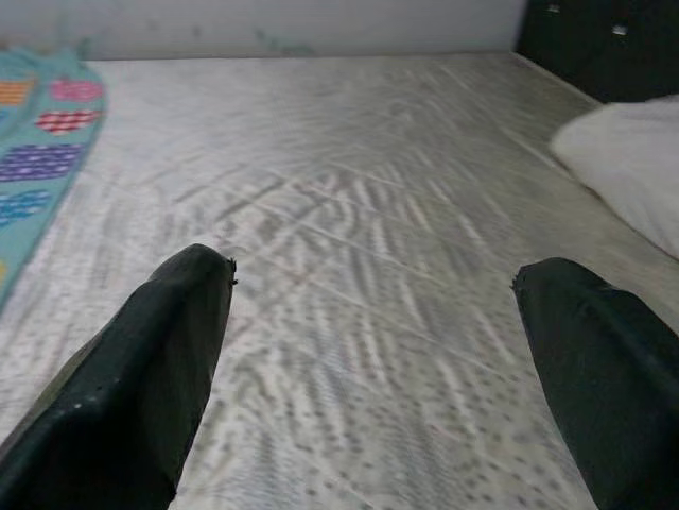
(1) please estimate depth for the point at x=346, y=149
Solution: 873 mm
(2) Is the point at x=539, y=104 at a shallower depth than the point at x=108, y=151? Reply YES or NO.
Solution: NO
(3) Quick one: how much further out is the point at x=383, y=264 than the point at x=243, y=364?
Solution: 133 mm
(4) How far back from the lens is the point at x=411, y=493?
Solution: 380 mm
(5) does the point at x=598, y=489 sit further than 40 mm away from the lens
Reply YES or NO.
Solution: YES
